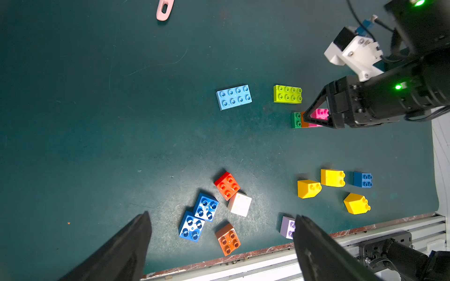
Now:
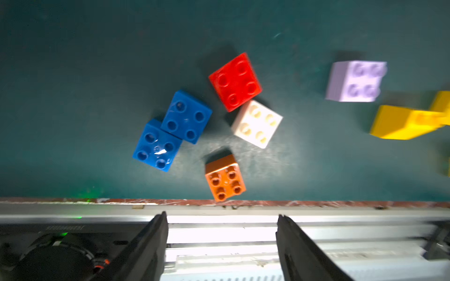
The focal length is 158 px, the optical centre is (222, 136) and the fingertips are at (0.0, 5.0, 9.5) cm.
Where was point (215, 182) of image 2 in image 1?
[224, 242]
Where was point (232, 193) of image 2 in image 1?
[234, 248]
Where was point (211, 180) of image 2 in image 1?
[222, 242]
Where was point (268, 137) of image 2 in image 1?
[247, 209]
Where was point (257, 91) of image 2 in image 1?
[238, 189]
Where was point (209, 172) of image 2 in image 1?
[220, 237]
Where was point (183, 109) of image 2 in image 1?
[205, 204]
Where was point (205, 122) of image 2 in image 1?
[216, 208]
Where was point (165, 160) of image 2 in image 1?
[197, 234]
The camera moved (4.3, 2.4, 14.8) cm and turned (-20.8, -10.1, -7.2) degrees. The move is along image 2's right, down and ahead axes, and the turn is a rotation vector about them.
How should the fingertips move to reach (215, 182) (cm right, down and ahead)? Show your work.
Match in image 1: (224, 242)
Lens distortion: small
Without the rotation = (224, 242) rotated by (20.8, 10.1, 7.2) degrees = (242, 174)
Disparity in x = 242 − 215 = 27 px
Pixels from centre = 242 − 222 = 20 px
Depth = (focal length × move right − pixels from centre × move ahead) / disparity = (158 × 4.3 − 20 × 14.8) / 27 = (679.4 − 296) / 27 = 383.4 / 27 = 14.2 cm
Right of the camera ≈ -0.6 cm
Down from the camera ≈ 3.9 cm
Offset = (right, down, depth) − fingertips = (-0.6, 3.9, 14.2) − (0.0, 5.0, 9.5) = (-0.6, -1.1, 4.7) cm
Would the fingertips close on that exact spot? no
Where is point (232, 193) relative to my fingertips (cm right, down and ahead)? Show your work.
Match in image 1: (234, 248)
Lens distortion: small
Without the rotation = (234, 248) rotated by (20.8, 10.1, 7.2) degrees = (250, 180)
Disparity in x = 250 − 232 = 18 px
Pixels from centre = 250 − 222 = 28 px
Depth = (focal length × move right − pixels from centre × move ahead) / disparity = (158 × 4.3 − 28 × 14.8) / 18 = (679.4 − 414.4) / 18 = 265 / 18 = 14.7 cm
Right of the camera ≈ 0.9 cm
Down from the camera ≈ 5.0 cm
Offset = (right, down, depth) − fingertips = (0.9, 5.0, 14.7) − (0.0, 5.0, 9.5) = (0.9, 0.0, 5.2) cm
Would the fingertips close on that exact spot? no
